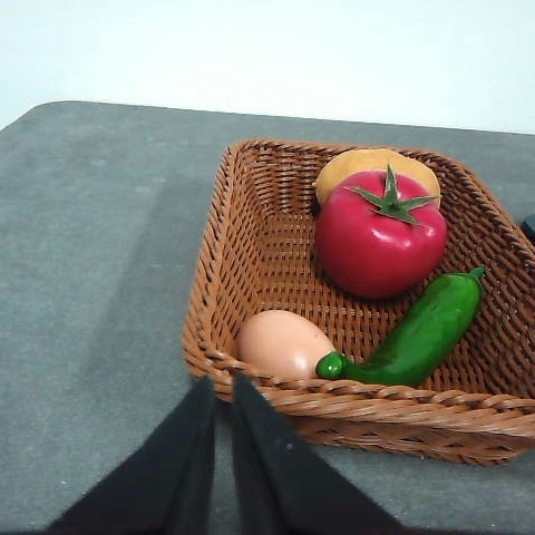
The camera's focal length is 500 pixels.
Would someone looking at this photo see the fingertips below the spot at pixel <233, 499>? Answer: No.
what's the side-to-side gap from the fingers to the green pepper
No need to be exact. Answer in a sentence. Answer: I need to move sideways to line up with the green pepper, and the move is 0.11 m right.
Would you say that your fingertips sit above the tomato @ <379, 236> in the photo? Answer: No.
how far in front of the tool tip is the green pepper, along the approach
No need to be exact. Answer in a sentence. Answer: The axial distance from the jaws to the green pepper is 0.14 m.
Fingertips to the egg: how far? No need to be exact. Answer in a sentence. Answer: From the end effector fingertips to the egg it is 0.13 m.
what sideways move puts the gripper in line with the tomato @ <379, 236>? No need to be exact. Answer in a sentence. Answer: With respect to the gripper tips, the lateral displacement of the tomato @ <379, 236> is 0.09 m right.
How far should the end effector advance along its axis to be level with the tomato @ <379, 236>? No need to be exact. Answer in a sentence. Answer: Ignoring sideways offset, the tomato @ <379, 236> is ahead of the fingertips along the tool axis by 0.18 m.
